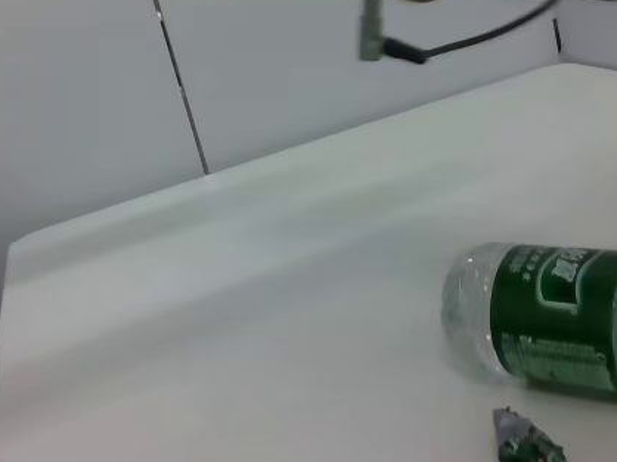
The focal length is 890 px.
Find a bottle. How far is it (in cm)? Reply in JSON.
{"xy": [598, 337], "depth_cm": 35.8}
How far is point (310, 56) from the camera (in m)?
0.900
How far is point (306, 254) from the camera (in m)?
0.623
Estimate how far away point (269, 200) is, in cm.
75.7
